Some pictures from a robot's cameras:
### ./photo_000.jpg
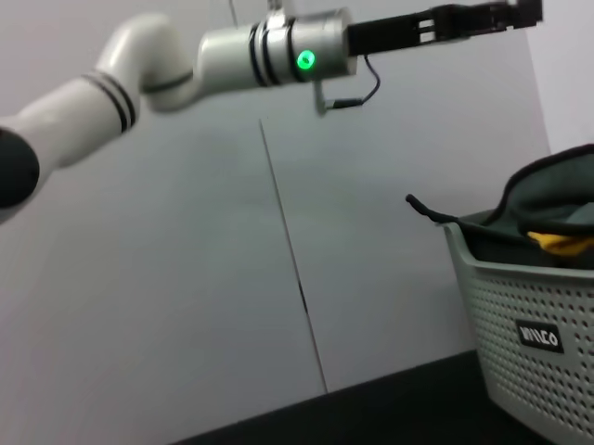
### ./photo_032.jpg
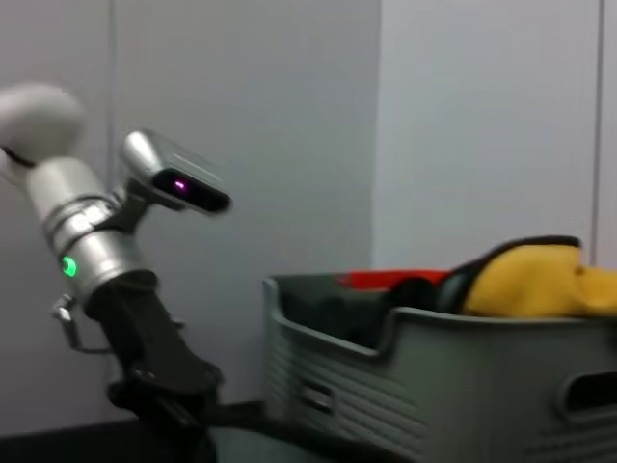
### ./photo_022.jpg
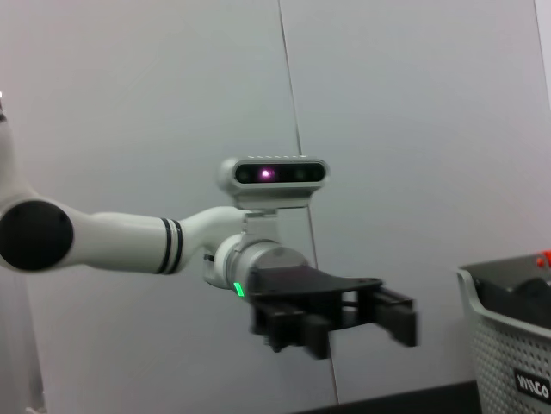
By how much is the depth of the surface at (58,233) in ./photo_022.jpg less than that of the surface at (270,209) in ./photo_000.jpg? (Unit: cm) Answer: 29.0
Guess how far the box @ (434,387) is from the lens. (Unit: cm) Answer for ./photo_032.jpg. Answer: 37.7
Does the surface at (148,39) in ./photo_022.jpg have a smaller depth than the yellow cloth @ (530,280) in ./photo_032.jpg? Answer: no
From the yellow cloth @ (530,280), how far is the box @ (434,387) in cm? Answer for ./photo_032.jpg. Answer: 9.3
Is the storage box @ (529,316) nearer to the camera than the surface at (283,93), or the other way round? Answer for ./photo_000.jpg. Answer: storage box @ (529,316)
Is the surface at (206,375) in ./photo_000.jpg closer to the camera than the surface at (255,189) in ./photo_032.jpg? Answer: yes
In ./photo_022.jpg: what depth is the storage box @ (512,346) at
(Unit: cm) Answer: 47.7
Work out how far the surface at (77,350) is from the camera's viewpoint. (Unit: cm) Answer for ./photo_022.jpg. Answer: 71.7
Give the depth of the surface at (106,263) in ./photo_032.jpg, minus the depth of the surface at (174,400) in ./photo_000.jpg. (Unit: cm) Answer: -26.3
